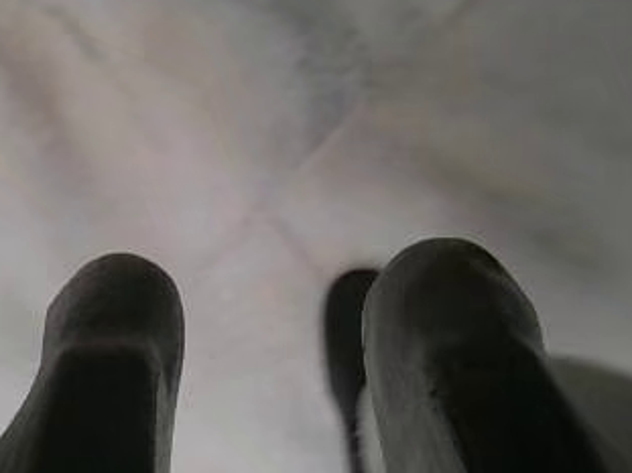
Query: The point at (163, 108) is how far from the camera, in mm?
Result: 593
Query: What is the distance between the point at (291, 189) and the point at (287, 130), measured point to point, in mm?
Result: 42
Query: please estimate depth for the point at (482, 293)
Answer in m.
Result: 0.089
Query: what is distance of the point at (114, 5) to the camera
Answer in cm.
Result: 59.0
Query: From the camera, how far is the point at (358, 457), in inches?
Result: 23.8
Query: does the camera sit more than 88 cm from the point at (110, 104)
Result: no
